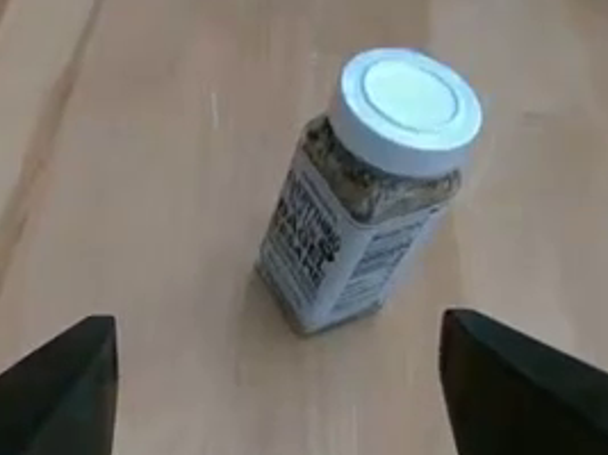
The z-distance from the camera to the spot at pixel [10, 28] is 36cm.
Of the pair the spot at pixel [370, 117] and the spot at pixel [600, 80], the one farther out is the spot at pixel [600, 80].
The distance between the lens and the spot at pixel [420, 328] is 31cm.
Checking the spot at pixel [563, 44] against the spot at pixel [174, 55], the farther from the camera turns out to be the spot at pixel [563, 44].
